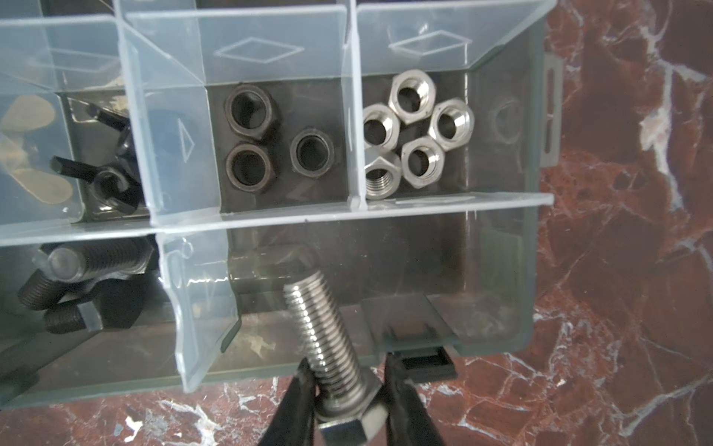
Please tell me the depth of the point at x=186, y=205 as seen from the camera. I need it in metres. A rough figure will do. 0.10 metres
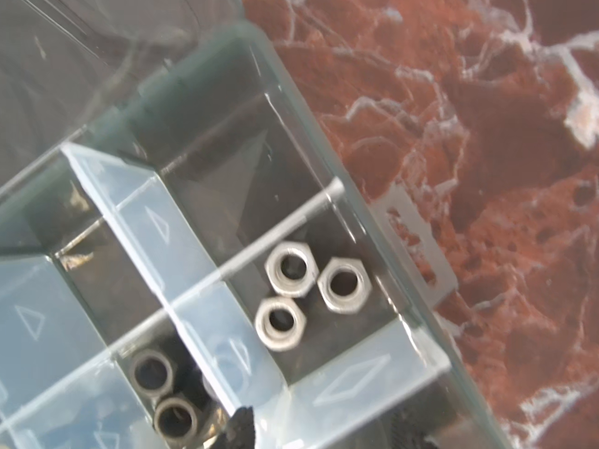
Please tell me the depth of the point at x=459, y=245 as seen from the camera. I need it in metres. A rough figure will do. 0.15 metres
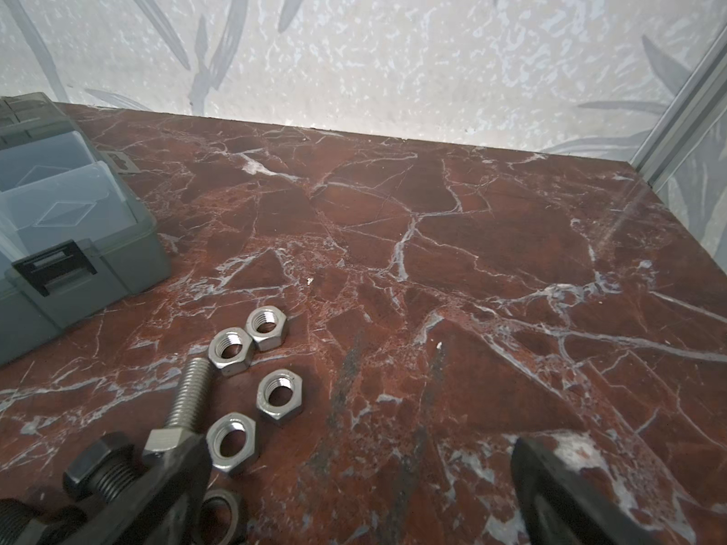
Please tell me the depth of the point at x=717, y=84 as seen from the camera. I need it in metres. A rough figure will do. 0.33 metres
